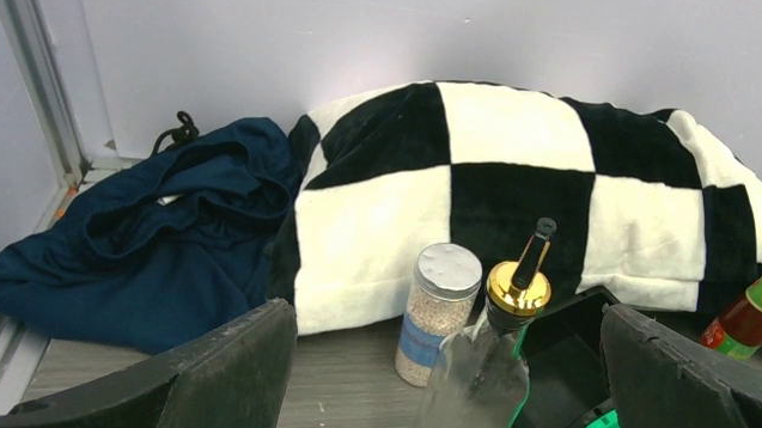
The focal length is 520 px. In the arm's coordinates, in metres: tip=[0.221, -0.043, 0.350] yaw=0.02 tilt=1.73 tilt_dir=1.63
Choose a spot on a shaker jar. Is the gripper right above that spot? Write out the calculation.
Shaker jar: pixel (446, 268)
Going straight down, the gripper lands: below the picture
Offset right in the picture ≈ 0.034 m
Offset up in the picture ≈ 0.220 m
Picture right, in the arm's axes = (cos(yaw), sin(yaw)) = (cos(0.02), sin(0.02)) = (1.000, 0.020)
Picture up, in the arm's axes = (-sin(yaw), cos(yaw)) = (-0.020, 1.000)
Move = offset right × picture right + offset up × picture up = 0.034 × (1.000, 0.020) + 0.220 × (-0.020, 1.000) = (0.030, 0.221) m
Goal = tip + move = (0.221, -0.043) + (0.030, 0.221) = (0.251, 0.178) m
Length of the move = √(0.030² + 0.221²) = 0.223 m
Lined up (within 0.02 m)? 0.223 ≥ 0.02, so no
